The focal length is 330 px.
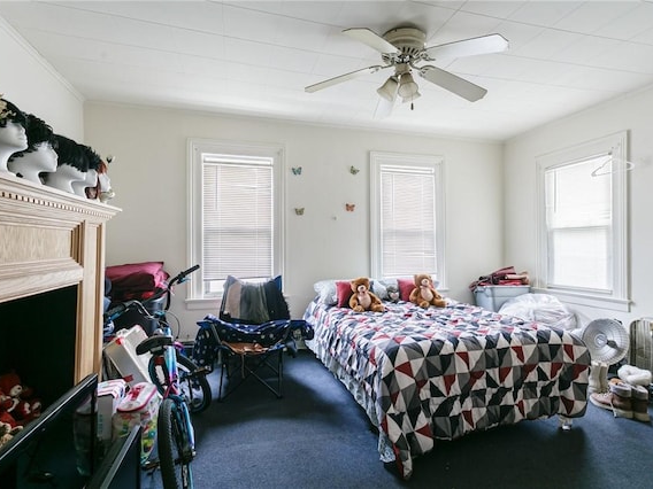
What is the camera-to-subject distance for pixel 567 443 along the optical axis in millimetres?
2046

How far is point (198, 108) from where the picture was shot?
3.47 m

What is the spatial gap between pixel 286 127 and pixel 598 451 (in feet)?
12.5

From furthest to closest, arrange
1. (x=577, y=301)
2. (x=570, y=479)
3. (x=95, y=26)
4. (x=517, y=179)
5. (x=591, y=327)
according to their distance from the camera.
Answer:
(x=517, y=179)
(x=577, y=301)
(x=591, y=327)
(x=95, y=26)
(x=570, y=479)

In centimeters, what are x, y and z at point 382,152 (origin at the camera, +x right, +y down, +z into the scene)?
(70, -115, 414)

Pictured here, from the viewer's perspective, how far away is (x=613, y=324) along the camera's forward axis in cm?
272

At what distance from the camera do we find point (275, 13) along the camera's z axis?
6.57 ft

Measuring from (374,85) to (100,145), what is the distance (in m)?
2.70

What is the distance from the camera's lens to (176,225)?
3.51 metres

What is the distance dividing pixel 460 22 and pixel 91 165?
2.23 metres

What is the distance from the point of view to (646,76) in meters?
2.77

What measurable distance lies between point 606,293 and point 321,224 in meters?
3.03

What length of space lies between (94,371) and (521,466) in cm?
226

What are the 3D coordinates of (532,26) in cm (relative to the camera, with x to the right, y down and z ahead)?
(134, -142, 215)

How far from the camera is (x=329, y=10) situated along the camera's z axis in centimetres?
198

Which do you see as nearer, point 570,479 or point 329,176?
point 570,479

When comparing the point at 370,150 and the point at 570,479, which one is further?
the point at 370,150

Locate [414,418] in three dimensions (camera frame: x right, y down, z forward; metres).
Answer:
(0.48, 0.96, 1.82)

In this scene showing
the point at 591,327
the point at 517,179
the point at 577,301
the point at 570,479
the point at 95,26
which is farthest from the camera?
the point at 517,179

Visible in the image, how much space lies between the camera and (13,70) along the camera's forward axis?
2224 millimetres

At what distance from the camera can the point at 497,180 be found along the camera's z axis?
4.57m

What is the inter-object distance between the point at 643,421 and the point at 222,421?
2941 millimetres

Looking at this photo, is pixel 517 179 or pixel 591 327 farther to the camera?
pixel 517 179
